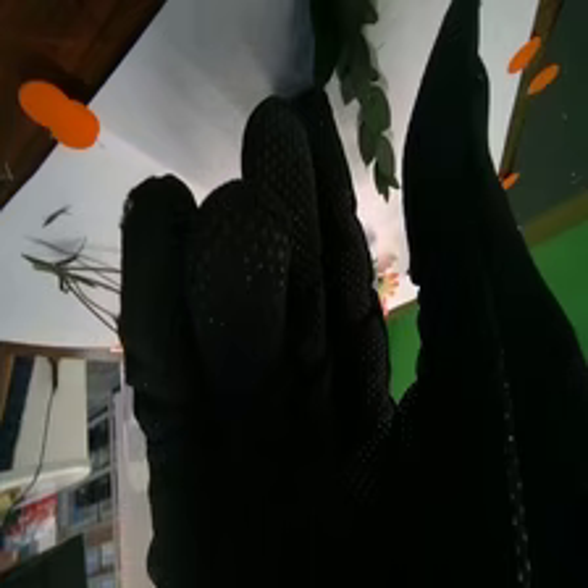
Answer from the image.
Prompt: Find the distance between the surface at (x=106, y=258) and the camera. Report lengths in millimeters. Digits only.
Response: 162

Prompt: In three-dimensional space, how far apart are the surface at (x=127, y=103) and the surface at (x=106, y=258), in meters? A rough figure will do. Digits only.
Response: 0.08

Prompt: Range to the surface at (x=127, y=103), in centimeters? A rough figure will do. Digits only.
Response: 10

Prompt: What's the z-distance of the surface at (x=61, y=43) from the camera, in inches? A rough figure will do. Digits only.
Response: 3

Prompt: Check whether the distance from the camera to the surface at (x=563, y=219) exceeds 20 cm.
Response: yes

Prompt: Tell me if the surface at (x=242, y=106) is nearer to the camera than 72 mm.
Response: no

